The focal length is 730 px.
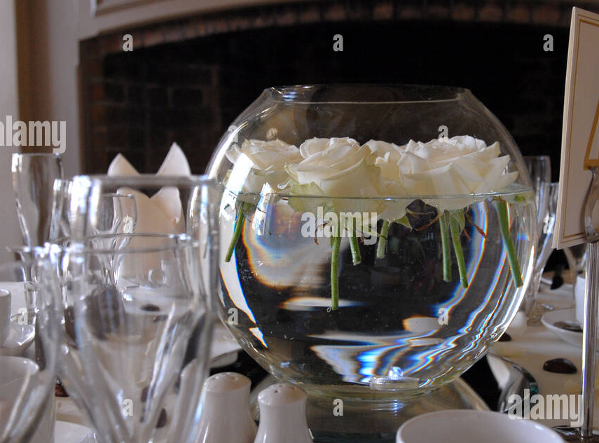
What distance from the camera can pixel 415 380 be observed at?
632 millimetres

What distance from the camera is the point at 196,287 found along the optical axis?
0.36 metres

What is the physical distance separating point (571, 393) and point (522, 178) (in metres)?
0.23

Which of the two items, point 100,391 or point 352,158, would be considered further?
point 352,158

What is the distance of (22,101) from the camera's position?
3.04 metres

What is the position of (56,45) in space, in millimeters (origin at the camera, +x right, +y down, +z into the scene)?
(-968, -698, 3030)

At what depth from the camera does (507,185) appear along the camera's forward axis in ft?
2.00

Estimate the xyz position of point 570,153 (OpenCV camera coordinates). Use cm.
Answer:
(22, -5, 59)

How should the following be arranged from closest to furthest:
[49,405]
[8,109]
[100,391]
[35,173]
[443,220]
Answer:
1. [100,391]
2. [49,405]
3. [443,220]
4. [35,173]
5. [8,109]

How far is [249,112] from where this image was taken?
0.73 m

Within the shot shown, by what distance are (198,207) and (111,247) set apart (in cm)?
11

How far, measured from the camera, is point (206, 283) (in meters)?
0.36

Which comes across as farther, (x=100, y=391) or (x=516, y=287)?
(x=516, y=287)

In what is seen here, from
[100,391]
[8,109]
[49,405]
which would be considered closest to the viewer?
[100,391]

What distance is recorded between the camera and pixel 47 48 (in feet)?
9.95

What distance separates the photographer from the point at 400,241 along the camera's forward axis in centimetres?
59

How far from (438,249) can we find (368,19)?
2309 millimetres

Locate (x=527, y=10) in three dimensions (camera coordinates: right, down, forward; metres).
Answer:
(0.82, -0.76, 2.64)

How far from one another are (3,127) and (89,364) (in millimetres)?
2936

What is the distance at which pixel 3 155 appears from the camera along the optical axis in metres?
3.09

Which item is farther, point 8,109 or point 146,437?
point 8,109

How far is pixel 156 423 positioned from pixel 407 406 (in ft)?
1.15

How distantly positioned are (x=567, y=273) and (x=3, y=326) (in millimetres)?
1322
